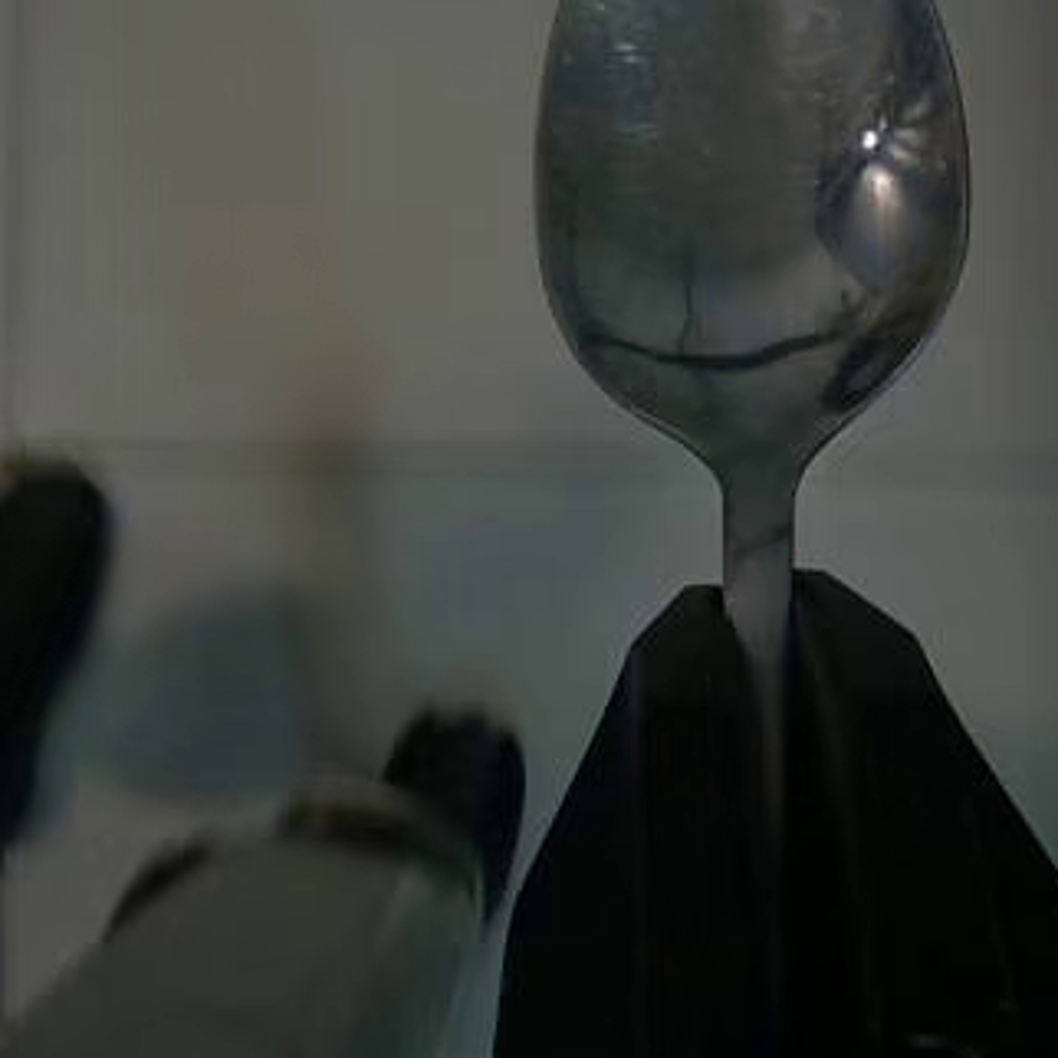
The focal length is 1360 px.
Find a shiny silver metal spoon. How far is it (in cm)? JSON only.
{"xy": [754, 156], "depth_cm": 11.7}
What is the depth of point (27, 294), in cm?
65.4
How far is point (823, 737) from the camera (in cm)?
8.4
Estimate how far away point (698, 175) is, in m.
0.117
